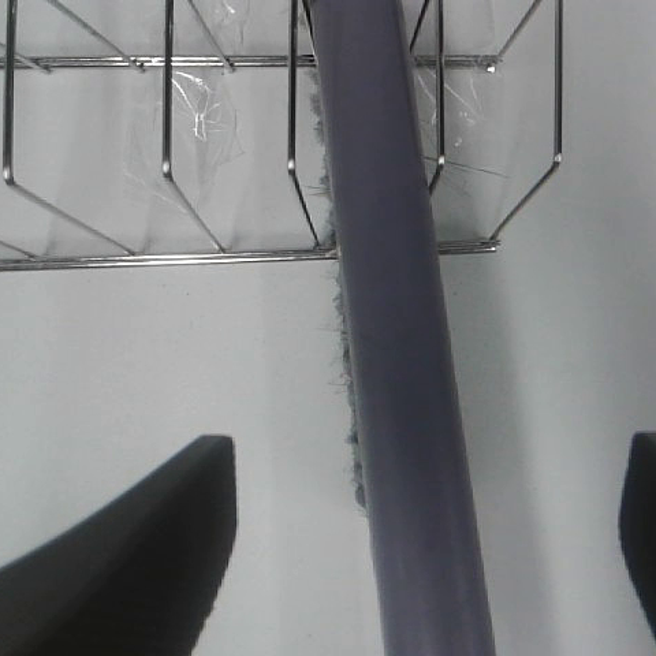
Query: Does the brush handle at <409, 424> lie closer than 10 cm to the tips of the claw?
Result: Yes.
